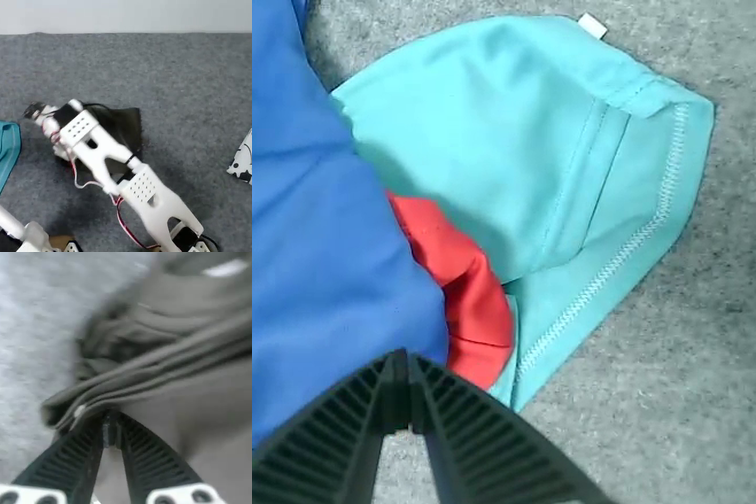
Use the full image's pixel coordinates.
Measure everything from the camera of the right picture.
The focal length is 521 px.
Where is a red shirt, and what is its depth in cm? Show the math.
Position in the image: (469, 303)
Endpoints: (431, 201), (495, 382)
Apparent span = sqrt((495 - 431)^2 + (382 - 201)^2) = 192 px
Real span ≈ 8.0 cm
Depth = focal length * real span / apparent span = 521 * 8.0 / 192 = 21.7 cm
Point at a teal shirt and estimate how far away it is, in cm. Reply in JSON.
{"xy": [532, 151], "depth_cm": 22.3}
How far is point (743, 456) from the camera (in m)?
0.247
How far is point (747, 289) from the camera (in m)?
0.233
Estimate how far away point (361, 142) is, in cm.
22.4
